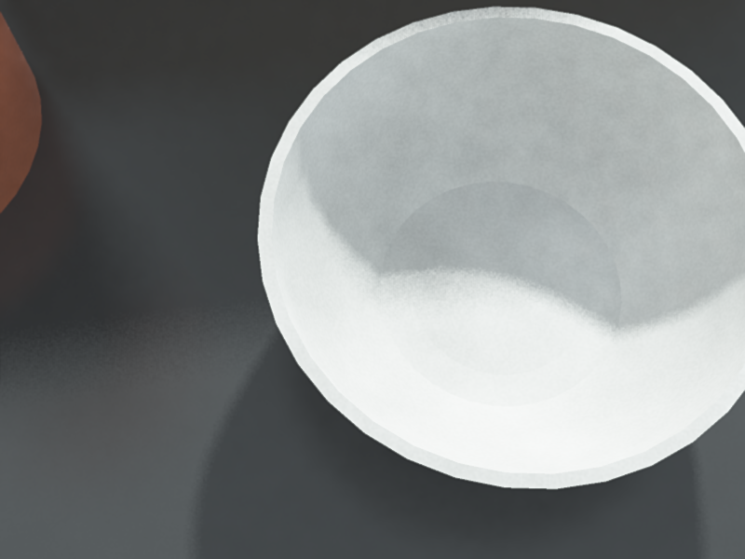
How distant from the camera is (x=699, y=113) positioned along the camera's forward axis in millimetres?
245

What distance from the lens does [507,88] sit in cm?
26.5

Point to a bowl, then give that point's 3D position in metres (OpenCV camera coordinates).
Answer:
[513,247], at (0.037, -0.008, 0.270)

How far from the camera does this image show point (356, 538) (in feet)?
0.81

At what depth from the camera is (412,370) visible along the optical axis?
25.5 cm

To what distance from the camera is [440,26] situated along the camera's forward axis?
249 mm

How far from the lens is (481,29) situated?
0.25 m

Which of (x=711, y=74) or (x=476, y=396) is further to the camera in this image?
(x=711, y=74)

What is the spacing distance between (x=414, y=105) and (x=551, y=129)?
0.04 m

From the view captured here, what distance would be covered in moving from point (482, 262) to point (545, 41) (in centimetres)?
5.8

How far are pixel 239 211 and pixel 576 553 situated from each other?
12.3 cm

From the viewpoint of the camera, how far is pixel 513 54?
10.18 inches

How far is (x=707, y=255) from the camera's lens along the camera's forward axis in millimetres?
249

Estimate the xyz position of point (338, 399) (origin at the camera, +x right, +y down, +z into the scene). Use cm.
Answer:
(-0.7, 2.5, 21.3)

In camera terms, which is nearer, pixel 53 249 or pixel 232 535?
pixel 232 535

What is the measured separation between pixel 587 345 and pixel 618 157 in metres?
0.05

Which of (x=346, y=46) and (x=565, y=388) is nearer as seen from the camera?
(x=565, y=388)

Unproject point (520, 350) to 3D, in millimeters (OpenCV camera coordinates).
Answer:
(37, 18, 259)
